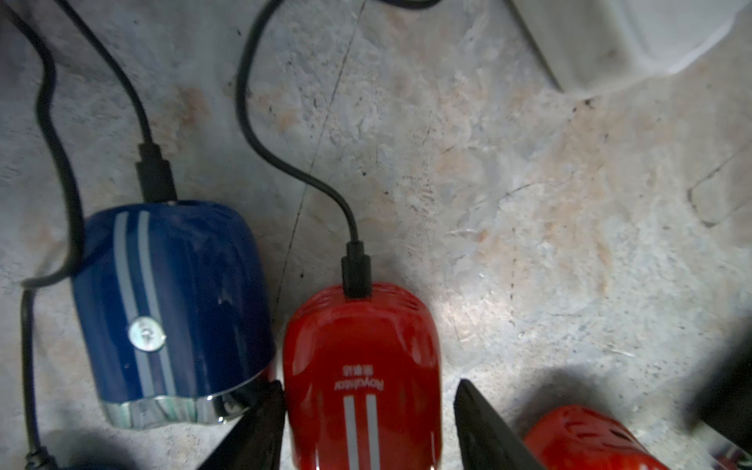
Question: When packing items in order from the camera's right side to its left side, would the gripper be packed before the power strip?
Answer: no

Question: If the camera image were flipped horizontally, on which side of the blue shaver at x=163, y=310 would the power strip appear, left or right?
Answer: left

Question: From the wrist camera's view, on which side of the gripper, left or right, could another object sit while sharing the blue shaver at x=163, y=310's side?
Answer: left

Question: In top-left-origin pixel coordinates, is the y of the red shaver at x=360, y=366 minus the y of the black plug positive or negative?
Answer: positive

